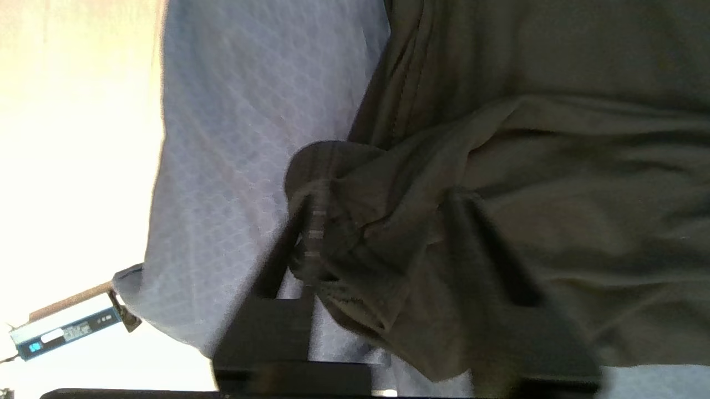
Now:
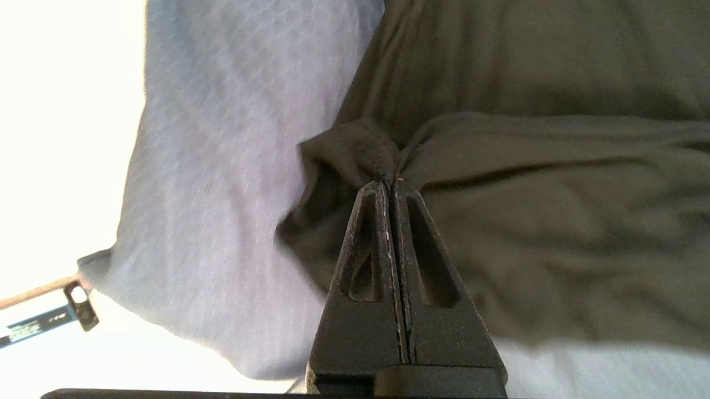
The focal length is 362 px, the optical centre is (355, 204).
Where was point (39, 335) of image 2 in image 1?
[89, 335]
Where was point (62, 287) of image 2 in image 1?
[107, 290]
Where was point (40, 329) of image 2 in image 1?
[90, 330]
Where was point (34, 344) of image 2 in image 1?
[84, 344]
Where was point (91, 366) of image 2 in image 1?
[136, 364]
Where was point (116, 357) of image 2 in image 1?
[158, 355]
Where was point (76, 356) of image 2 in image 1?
[123, 354]
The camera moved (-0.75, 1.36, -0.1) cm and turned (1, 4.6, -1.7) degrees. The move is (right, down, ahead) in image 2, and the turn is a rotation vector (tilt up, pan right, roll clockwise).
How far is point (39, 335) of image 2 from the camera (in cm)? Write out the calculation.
Same point in image 1: (89, 335)
Lens distortion: small
With the camera's turn undone = (89, 335) rotated by (-1, -4.6, 1.7) degrees = (35, 342)
Shift in y = 342 - 335 = 7 px, too small to triangulate
Depth by eye ≈ 69.4 cm
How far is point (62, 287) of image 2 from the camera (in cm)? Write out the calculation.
Same point in image 1: (107, 290)
Lens distortion: small
With the camera's turn undone = (107, 290) rotated by (-1, -4.6, 1.7) degrees = (58, 294)
Shift in y = 294 - 287 = 7 px, too small to triangulate
Depth by eye ≈ 69.7 cm
